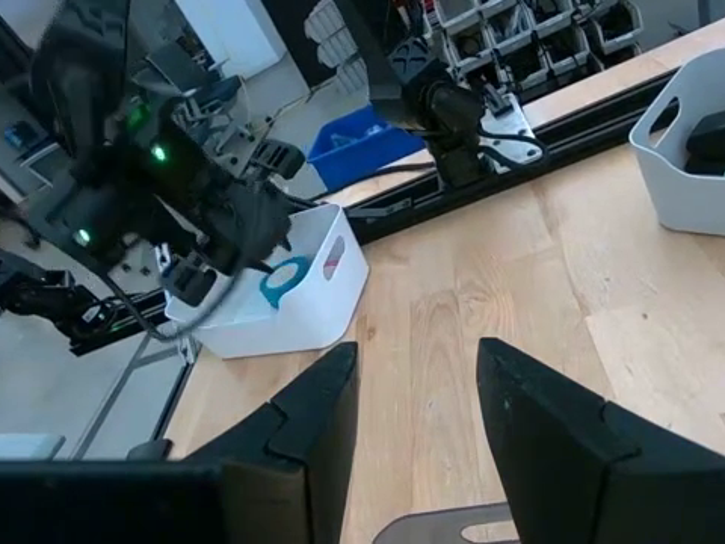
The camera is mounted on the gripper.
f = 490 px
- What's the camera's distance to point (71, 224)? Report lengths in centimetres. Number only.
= 36.0
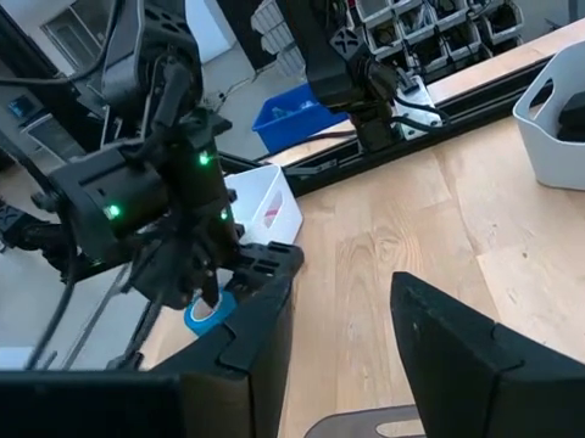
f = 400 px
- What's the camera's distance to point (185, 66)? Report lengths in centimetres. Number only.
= 30.5
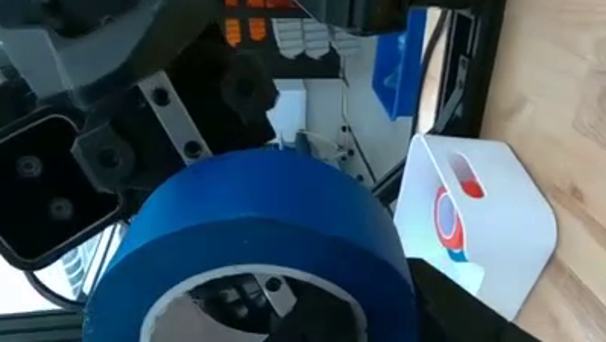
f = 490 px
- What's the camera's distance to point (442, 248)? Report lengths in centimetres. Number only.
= 51.0
